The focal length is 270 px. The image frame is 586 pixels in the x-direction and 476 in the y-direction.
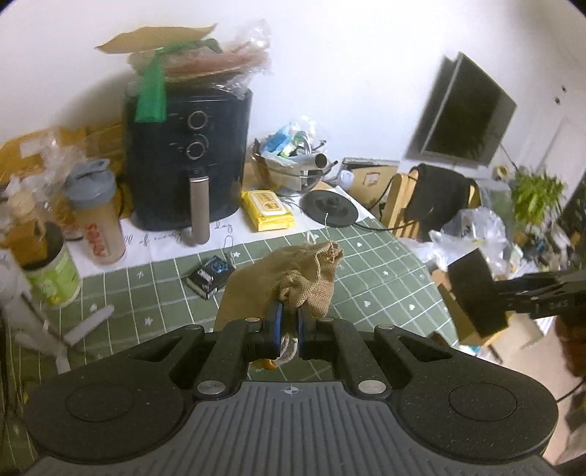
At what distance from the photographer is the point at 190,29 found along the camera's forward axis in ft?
0.967

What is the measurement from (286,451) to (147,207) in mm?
522

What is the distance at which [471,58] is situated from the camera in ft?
2.985

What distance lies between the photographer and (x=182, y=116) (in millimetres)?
371

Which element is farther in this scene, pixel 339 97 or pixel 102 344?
pixel 339 97

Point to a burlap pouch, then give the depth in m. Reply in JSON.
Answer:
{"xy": [311, 278], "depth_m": 0.144}

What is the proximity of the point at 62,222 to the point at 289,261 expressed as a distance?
54.5 cm

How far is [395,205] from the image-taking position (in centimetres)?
70.6

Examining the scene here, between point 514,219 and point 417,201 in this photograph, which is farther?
point 514,219

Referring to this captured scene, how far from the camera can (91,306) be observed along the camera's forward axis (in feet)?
1.181

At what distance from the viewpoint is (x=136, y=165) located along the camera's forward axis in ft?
1.349

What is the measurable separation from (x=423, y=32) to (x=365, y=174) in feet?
2.376

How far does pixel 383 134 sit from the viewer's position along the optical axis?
1095mm

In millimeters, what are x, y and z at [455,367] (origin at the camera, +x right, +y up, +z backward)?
(46, -34, -59)

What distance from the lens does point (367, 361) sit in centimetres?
7.2

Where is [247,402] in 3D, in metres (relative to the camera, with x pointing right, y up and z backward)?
(-0.010, -0.037, -0.055)

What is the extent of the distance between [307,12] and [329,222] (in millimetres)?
660

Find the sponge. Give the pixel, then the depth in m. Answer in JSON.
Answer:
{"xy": [476, 293], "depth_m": 0.227}

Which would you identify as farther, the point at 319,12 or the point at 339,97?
the point at 339,97
